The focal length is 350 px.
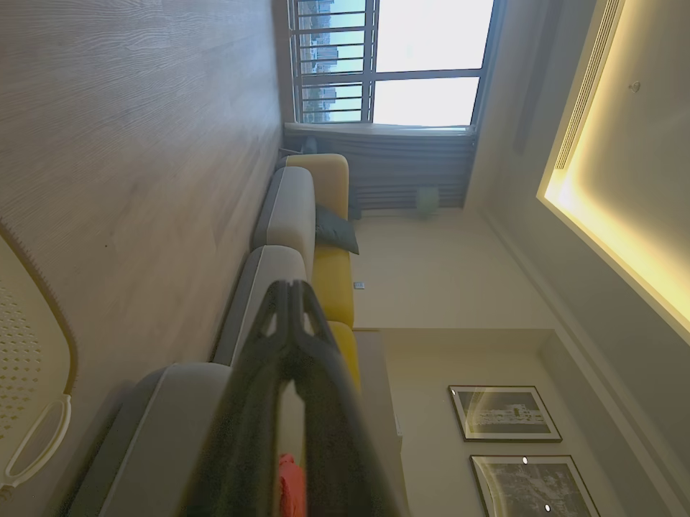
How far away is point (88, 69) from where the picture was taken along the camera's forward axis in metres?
0.660

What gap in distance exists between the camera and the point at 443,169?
436.1 centimetres

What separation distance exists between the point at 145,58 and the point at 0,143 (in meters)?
0.575

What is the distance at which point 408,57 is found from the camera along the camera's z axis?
4.062 m

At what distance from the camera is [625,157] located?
3.092 m

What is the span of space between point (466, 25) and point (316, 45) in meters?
1.698

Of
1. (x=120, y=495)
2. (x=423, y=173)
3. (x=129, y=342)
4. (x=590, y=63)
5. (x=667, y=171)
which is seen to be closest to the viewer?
(x=120, y=495)

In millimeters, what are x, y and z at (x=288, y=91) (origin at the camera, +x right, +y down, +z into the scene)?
(-602, -1776, 3615)

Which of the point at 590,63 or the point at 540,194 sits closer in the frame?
the point at 590,63

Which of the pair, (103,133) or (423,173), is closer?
(103,133)

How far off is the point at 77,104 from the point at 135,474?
2.373ft

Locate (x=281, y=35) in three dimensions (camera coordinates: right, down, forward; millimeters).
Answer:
(-621, -2190, 3293)

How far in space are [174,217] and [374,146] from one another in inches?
130.87

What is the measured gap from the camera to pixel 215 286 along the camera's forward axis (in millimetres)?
1474

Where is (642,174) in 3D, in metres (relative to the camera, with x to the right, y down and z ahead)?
(2.311, -0.663, 2.949)

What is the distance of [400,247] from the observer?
151.13 inches

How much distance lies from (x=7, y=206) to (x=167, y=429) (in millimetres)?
490

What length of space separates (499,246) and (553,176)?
0.860 meters

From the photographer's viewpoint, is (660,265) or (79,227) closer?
(79,227)

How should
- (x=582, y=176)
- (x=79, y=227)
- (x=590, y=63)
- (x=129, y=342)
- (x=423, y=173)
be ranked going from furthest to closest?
(x=423, y=173)
(x=582, y=176)
(x=590, y=63)
(x=129, y=342)
(x=79, y=227)

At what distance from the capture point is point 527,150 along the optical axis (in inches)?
162.43

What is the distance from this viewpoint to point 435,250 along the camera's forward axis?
3.853 meters

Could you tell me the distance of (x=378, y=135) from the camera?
400.3 cm
